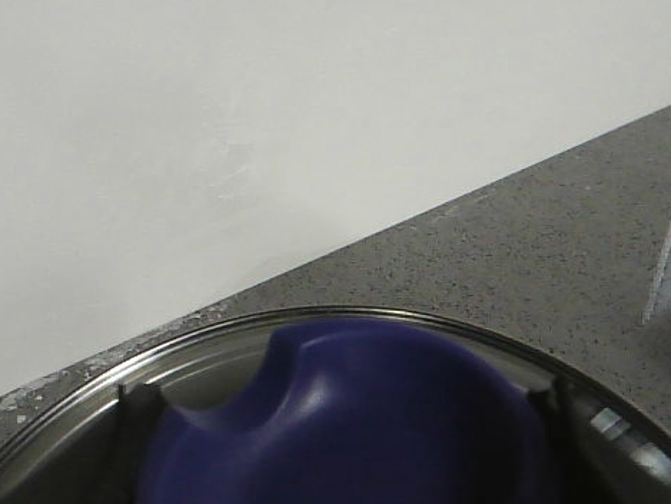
Q: I'd like to know the distance between the surface at (252,304) and the dark blue lid knob seen at (341,476). Tell me briefly.
A: Around 0.354 m.
Q: does the surface at (542,427) exceed 0.05 m in distance from the camera
A: Yes
Q: How far does the dark blue lid knob seen at (341,476) lie from the point of view of this shot? Answer in a sentence.
A: I'd estimate 0.096 m.
